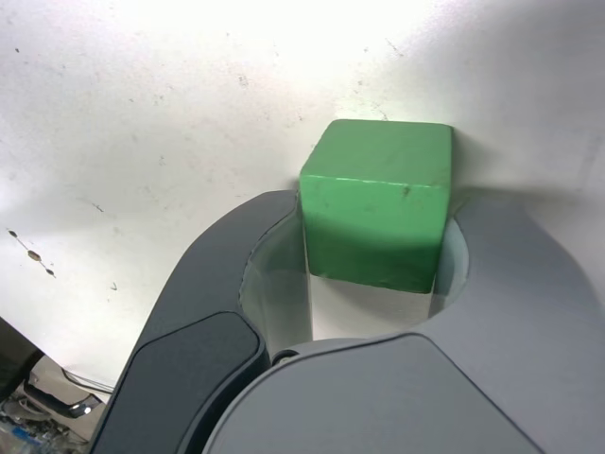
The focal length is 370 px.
To grasp the green cube, the gripper must open about 4.0 centimetres.
The camera sees the white table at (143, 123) at a depth of 15.9 centimetres.
Relative to the camera, the green cube sits at a depth of 9.7 centimetres.
